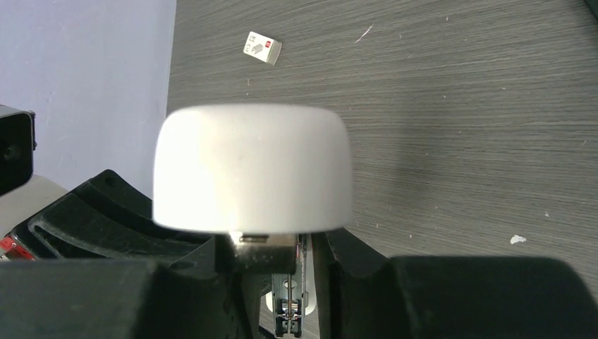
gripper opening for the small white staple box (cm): 3.0
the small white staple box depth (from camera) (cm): 40.4
